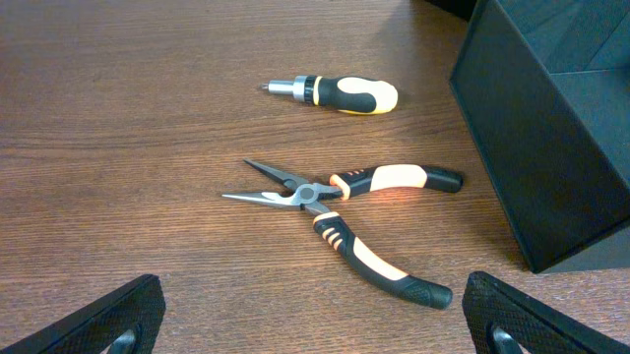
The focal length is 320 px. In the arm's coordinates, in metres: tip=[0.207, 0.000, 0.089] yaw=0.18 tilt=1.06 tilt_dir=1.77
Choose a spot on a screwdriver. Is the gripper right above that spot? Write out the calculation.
Screwdriver: at (357, 94)
Going straight down, the gripper lands at: (320, 339)
Offset right in the image ≈ 0.030 m
Offset up in the image ≈ 0.170 m
Image right, in the arm's axes = (cos(yaw), sin(yaw)) = (cos(0.18), sin(0.18)) = (0.984, 0.179)
Image up, in the arm's axes = (-sin(yaw), cos(yaw)) = (-0.179, 0.984)
Move = offset right * image right + offset up * image up = 0.030 * (0.984, 0.179) + 0.170 * (-0.179, 0.984) = (-0.001, 0.173) m
Target = tip + move = (0.207, 0.000) + (-0.001, 0.173) = (0.206, 0.173) m
Length of the move = sqrt((-0.001)^2 + 0.173^2) = 0.173 m
Lined up (within 0.02 m)? 0.173 >= 0.02, so no
